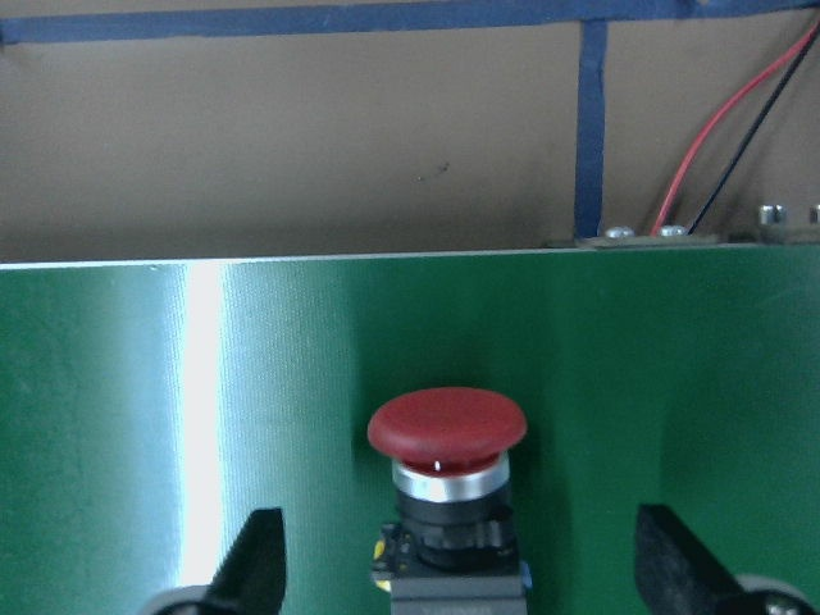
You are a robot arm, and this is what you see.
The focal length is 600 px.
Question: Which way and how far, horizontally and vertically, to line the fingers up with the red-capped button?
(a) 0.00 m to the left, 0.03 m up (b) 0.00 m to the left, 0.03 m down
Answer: a

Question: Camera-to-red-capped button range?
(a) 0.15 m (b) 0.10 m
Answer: a

